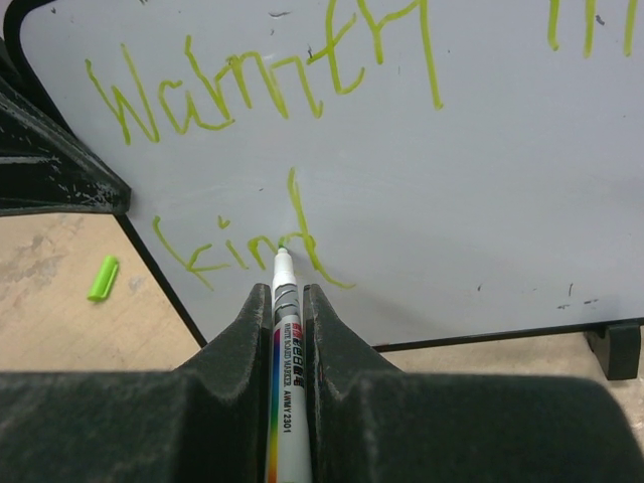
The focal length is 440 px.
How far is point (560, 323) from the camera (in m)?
0.20
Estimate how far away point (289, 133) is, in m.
0.16
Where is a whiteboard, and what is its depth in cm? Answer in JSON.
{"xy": [468, 155], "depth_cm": 15.6}
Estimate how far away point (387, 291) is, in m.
0.21
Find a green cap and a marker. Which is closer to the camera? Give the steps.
Green cap: pixel (103, 282), depth ~ 37.2 cm
Marker: pixel (287, 463), depth ~ 8.1 cm
Compare the depths: 8.1 < 37.2
Answer: marker
